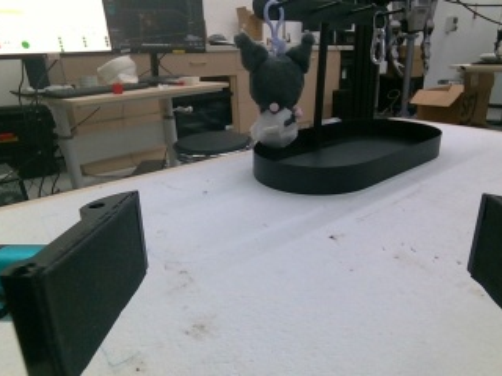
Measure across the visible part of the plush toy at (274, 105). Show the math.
Real size ≈ 10.4 cm
Opposite edges: (274, 54), (274, 146)
Size in the image = 146 - 54 = 92 px
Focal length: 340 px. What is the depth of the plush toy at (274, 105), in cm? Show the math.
Distance = focal length · real size / size in the image = 340 · 10.4 / 92 = 38.4 cm
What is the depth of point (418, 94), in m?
2.234
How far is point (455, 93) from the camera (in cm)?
213.4
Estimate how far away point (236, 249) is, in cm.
24.7
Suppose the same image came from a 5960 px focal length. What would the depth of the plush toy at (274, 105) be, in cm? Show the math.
Distance = focal length · real size / size in the image = 5960 · 10.4 / 92 = 673.7 cm
